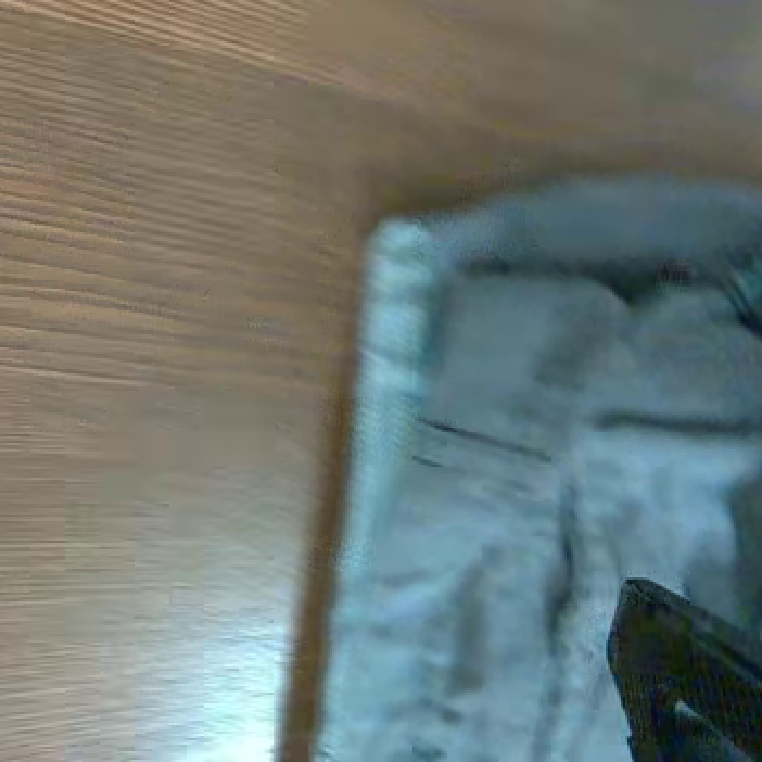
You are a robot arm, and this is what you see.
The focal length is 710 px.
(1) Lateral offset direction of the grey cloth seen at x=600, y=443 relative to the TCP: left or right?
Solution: Right.
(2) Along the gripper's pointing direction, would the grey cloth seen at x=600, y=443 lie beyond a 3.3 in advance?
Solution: Yes.
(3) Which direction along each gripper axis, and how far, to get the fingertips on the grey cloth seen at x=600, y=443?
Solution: Right: 5.3 in, then down: 3.3 in, then forward: 7.1 in.
